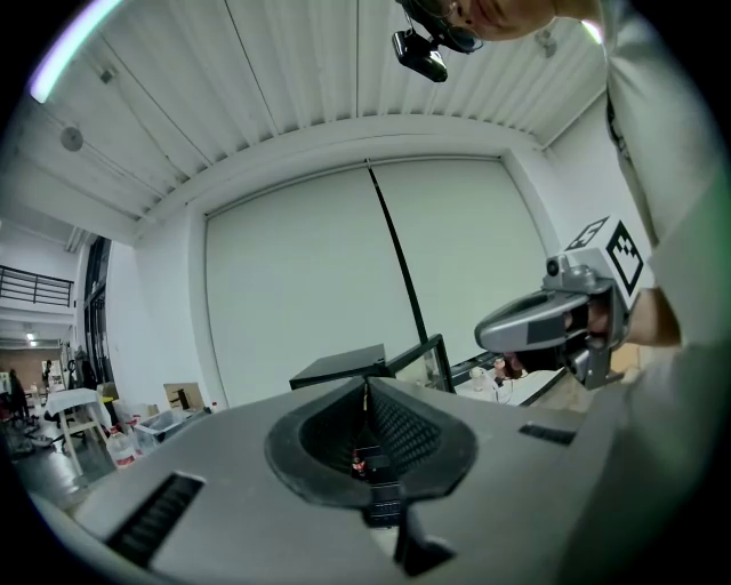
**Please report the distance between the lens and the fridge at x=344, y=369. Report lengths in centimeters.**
61.3 centimeters or so.

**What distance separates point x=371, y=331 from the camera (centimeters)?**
Around 129.3 centimeters.

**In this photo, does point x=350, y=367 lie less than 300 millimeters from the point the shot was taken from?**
No

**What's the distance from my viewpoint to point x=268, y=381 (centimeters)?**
About 122.2 centimeters.

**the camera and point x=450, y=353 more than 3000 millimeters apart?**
No

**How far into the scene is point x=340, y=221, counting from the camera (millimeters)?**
I'd say 1394 millimeters.

